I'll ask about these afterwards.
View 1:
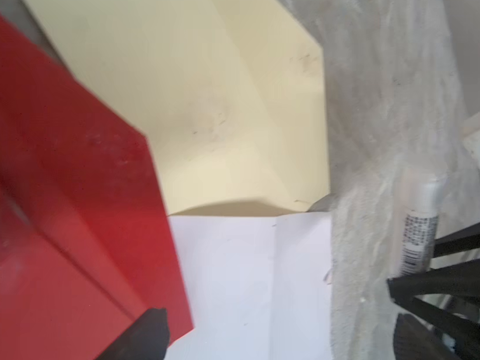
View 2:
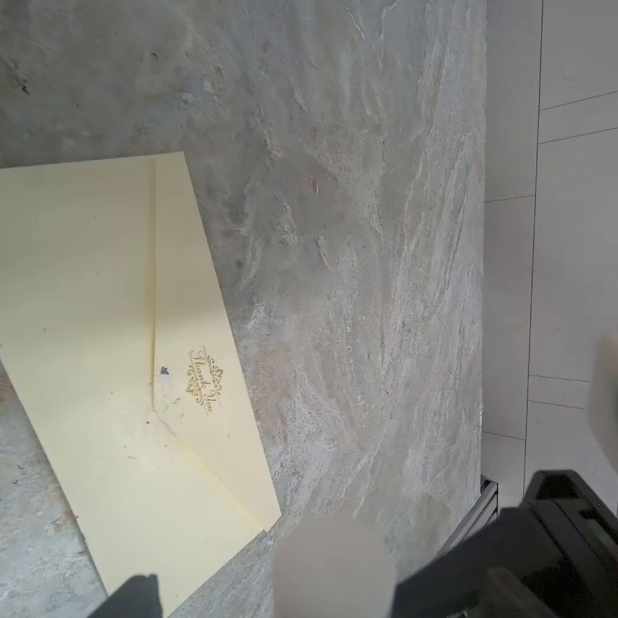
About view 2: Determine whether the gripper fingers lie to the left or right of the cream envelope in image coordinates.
right

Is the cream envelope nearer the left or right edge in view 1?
left

